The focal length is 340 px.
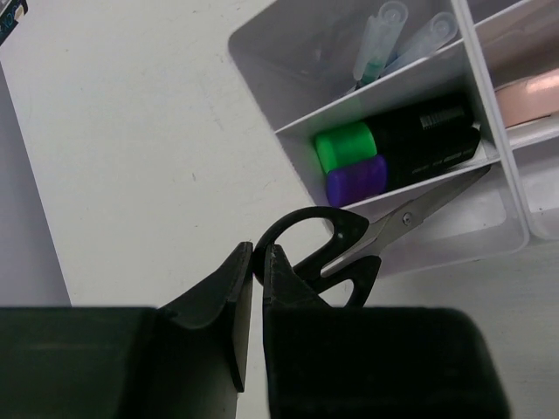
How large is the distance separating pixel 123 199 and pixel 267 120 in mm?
314

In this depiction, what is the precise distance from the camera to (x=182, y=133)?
36.5 cm

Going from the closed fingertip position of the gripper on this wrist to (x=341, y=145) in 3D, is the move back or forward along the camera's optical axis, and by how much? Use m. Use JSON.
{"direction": "forward", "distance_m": 0.057}

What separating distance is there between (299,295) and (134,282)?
1.340 ft

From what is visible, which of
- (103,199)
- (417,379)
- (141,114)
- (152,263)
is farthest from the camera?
(103,199)

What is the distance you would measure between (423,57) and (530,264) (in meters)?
0.170

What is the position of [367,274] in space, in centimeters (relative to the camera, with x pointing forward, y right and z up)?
(18.2, 5.0, -3.3)

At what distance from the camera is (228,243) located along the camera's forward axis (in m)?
0.354

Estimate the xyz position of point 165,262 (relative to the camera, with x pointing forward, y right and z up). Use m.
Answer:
(0.407, -0.128, -0.059)

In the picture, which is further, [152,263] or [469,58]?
[152,263]

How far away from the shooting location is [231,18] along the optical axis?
31.5 centimetres

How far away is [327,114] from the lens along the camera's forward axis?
17.7cm

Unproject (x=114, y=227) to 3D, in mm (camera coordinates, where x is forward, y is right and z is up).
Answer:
(447, -207, -19)

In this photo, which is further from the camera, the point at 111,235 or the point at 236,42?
the point at 111,235

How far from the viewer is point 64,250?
1.706 ft

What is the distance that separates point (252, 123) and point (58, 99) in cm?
32.5

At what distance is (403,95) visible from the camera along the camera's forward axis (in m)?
0.186

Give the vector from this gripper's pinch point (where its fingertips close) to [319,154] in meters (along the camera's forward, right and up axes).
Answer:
(0.065, 0.034, 0.053)

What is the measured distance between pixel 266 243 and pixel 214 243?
23.2cm

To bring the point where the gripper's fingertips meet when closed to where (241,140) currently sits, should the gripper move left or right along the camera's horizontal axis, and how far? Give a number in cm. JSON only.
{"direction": "left", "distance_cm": 2.5}

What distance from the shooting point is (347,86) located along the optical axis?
25.8 cm

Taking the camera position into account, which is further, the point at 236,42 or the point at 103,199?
the point at 103,199

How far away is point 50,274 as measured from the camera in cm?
54.7

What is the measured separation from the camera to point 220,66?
0.329m

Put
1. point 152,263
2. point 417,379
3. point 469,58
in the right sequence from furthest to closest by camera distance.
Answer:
point 152,263, point 469,58, point 417,379

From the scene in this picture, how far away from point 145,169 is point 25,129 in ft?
0.906

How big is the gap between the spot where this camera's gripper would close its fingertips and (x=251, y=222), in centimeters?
18.7
